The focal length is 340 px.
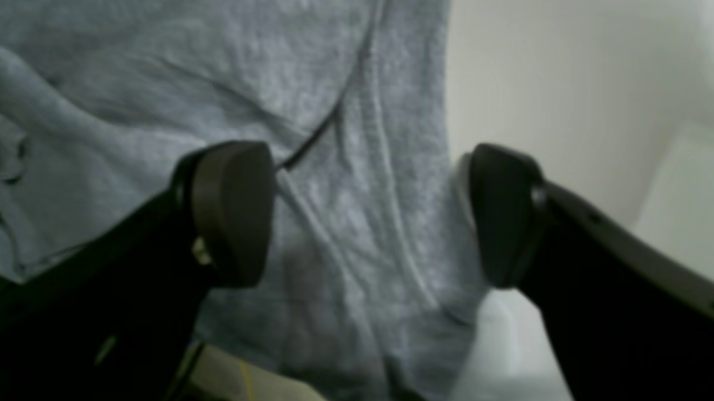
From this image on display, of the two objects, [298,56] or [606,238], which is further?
[298,56]

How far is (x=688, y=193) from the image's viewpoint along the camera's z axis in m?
0.097

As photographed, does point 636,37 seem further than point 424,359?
No

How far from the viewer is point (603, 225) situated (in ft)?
0.208

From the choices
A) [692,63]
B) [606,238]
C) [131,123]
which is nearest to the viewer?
[606,238]

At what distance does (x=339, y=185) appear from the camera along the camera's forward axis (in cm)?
13.1

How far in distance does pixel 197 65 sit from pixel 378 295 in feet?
0.358

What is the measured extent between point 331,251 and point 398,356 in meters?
0.051

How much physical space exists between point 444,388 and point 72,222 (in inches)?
6.38

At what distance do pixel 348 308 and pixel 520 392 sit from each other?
0.083 meters

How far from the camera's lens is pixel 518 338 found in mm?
136

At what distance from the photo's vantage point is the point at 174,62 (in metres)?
0.122

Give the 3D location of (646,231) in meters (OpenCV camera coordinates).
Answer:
(0.093, 0.010, 0.105)

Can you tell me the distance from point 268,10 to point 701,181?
0.475 ft

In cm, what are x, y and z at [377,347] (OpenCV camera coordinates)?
(0.8, 6.1, 14.0)

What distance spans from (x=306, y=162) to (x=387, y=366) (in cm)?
9.0

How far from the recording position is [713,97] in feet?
0.284

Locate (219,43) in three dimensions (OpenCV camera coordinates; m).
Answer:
(-0.046, -0.053, 0.116)

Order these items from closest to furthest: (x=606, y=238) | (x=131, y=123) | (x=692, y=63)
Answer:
1. (x=606, y=238)
2. (x=692, y=63)
3. (x=131, y=123)

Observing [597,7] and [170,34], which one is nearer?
[597,7]

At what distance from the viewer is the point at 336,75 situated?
0.116m

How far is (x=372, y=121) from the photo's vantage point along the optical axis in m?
0.118

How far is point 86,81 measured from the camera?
11.4 centimetres
